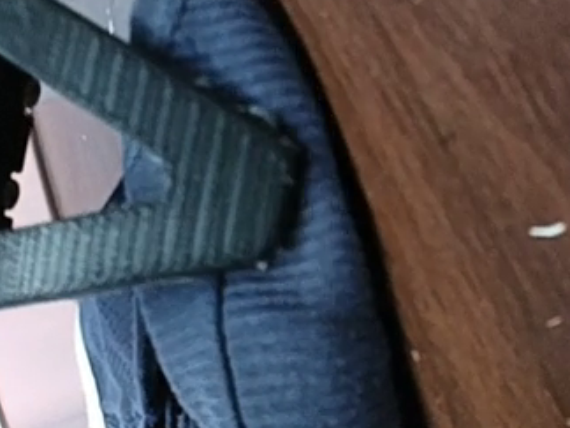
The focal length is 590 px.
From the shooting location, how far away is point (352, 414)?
0.070m

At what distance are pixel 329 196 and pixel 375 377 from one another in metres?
0.024

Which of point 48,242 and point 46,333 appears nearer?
point 48,242

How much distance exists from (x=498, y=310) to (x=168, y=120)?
42 mm

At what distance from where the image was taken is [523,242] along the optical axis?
5.7cm

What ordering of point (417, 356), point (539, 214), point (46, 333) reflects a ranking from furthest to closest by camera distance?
point (46, 333) → point (417, 356) → point (539, 214)

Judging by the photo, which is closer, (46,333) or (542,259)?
(542,259)

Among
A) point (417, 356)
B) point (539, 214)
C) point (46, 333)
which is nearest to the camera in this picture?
point (539, 214)

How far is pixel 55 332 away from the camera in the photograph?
1.264 ft

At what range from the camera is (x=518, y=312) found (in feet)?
0.195

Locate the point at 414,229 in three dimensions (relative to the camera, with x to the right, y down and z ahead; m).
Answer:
(0.016, 0.002, 0.072)

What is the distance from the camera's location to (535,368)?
2.32 inches

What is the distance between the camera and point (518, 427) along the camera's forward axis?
0.063 meters

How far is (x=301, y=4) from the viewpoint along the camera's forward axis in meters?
0.082

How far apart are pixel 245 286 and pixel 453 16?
40 mm

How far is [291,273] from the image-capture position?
0.240ft

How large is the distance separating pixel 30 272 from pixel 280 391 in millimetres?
33

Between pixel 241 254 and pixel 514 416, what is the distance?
3.7cm

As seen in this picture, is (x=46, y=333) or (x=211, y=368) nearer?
(x=211, y=368)

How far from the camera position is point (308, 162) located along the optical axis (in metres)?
0.075

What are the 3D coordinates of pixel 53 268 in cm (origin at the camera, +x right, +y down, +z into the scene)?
(-2.7, 0.6, 6.6)

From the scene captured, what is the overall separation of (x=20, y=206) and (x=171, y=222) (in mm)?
413

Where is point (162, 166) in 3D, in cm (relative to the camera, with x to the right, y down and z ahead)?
(-1.4, -0.5, 6.6)
